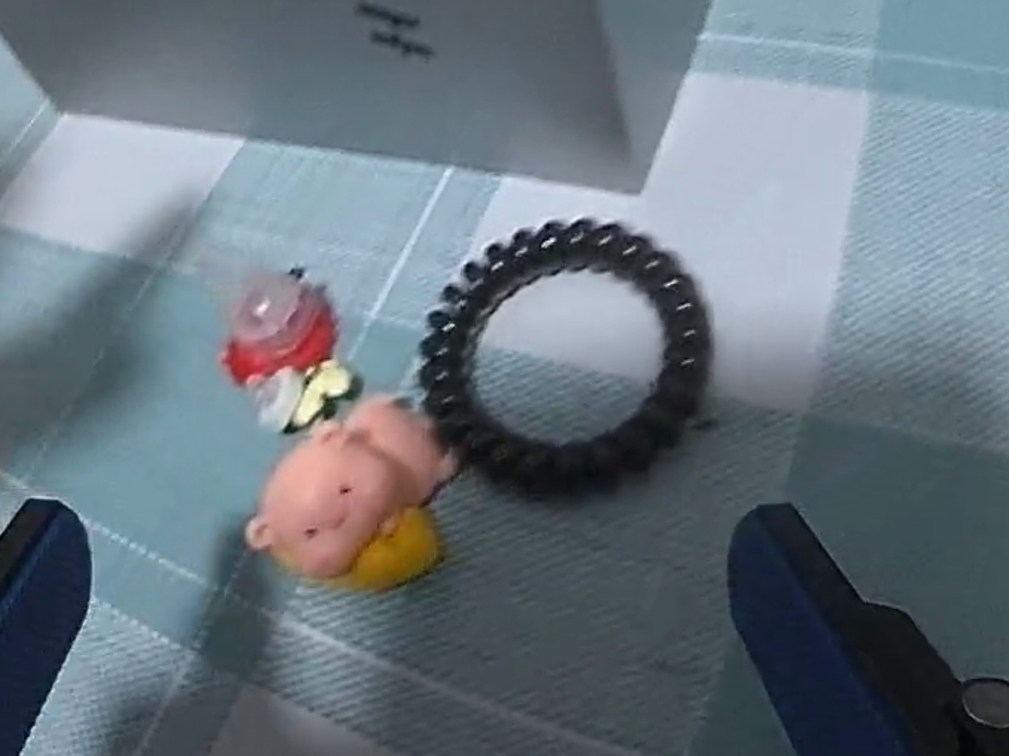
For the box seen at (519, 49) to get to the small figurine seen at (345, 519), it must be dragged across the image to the left.
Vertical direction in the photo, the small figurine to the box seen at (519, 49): up.
